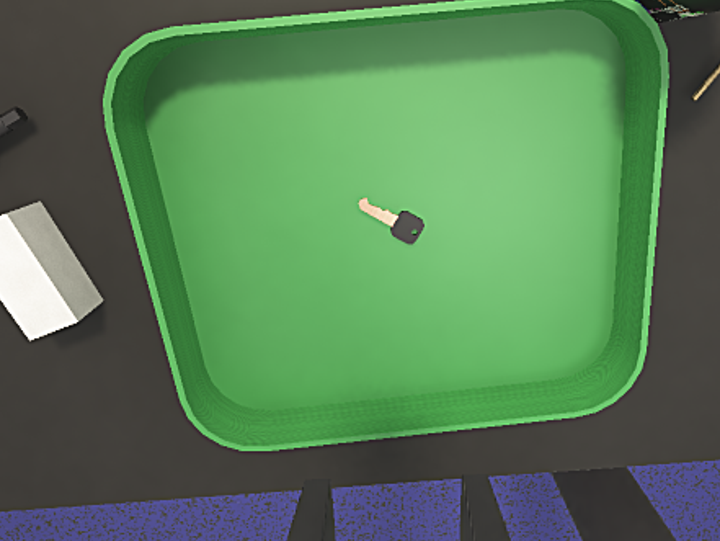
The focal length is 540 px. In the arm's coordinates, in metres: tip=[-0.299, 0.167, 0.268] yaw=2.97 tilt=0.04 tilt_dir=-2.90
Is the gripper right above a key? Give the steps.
Key: at (397, 223)
Where the gripper would land: (376, 204)
Offset right in the picture ≈ 0.013 m
Offset up in the picture ≈ -0.012 m
Picture right, in the arm's axes = (cos(yaw), sin(yaw)) = (cos(2.97), sin(2.97)) = (-0.985, 0.171)
Picture up, in the arm's axes = (-sin(yaw), cos(yaw)) = (-0.171, -0.985)
Move = offset right × picture right + offset up × picture up = 0.013 × (-0.985, 0.171) + (-0.012) × (-0.171, -0.985) = (-0.011, 0.014) m
Target = tip + move = (-0.299, 0.167) + (-0.011, 0.014) = (-0.310, 0.181) m
Length of the move = √((-0.011)² + 0.014²) = 0.018 m
Lined up (within 0.02 m)? 0.018 < 0.02, so yes
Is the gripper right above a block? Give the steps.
Block: at (31, 270)
Where the gripper would land: (376, 204)
Offset right in the picture ≈ -0.205 m
Offset up in the picture ≈ -0.028 m
Picture right, in the arm's axes = (cos(yaw), sin(yaw)) = (cos(2.97), sin(2.97)) = (-0.985, 0.171)
Picture up, in the arm's axes = (-sin(yaw), cos(yaw)) = (-0.171, -0.985)
Move = offset right × picture right + offset up × picture up = -0.205 × (-0.985, 0.171) + (-0.028) × (-0.171, -0.985) = (0.207, -0.007) m
Target = tip + move = (-0.299, 0.167) + (0.207, -0.007) = (-0.092, 0.160) m
Length of the move = √(0.207² + (-0.007)²) = 0.207 m
Lined up (within 0.02 m)? 0.207 ≥ 0.02, so no
